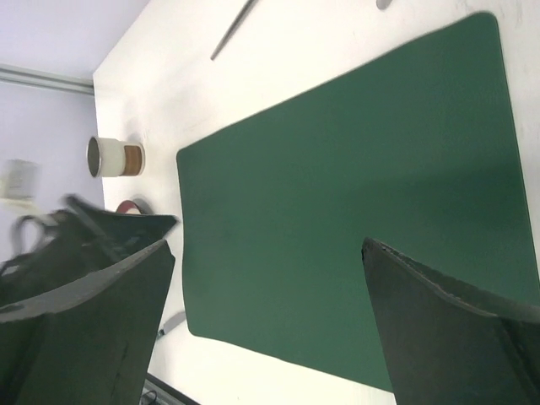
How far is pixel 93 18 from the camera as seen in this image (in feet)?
2.024

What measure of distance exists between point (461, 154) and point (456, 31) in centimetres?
9.1

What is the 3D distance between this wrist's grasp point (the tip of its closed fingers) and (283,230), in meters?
0.226

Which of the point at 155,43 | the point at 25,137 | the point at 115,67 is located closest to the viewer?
the point at 155,43

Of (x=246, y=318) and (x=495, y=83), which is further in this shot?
(x=246, y=318)

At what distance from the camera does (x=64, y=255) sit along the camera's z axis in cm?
33.1

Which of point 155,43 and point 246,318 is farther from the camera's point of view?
point 155,43

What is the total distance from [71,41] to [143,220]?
0.550 meters

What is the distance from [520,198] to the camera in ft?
0.714

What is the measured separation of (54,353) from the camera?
6.8cm

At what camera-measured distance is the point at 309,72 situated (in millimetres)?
339

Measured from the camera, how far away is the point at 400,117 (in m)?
0.272

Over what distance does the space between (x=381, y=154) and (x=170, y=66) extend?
1.356 feet

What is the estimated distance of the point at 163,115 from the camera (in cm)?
56.6

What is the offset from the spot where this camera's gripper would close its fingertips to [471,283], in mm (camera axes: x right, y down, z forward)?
(149, 39, 92)

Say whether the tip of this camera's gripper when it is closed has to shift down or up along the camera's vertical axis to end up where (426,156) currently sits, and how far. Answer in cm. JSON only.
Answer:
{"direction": "up", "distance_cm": 5.8}

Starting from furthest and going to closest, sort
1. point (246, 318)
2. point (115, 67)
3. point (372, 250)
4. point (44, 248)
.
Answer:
point (115, 67) > point (246, 318) > point (44, 248) > point (372, 250)

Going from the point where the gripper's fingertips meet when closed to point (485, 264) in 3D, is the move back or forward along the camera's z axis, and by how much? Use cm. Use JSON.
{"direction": "forward", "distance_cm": 8.5}

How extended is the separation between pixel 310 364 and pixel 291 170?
0.212m

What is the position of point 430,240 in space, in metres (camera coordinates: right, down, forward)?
(0.127, 0.026, 0.260)

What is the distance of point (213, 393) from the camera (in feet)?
1.651

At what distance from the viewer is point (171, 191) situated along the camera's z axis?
21.93 inches

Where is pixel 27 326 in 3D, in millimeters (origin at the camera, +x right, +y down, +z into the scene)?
(-45, 22, 61)

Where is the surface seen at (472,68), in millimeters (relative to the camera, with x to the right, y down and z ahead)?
(144, -99, 233)

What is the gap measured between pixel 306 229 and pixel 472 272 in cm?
15.7

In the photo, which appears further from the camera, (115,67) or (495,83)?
(115,67)

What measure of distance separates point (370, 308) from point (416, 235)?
82 millimetres
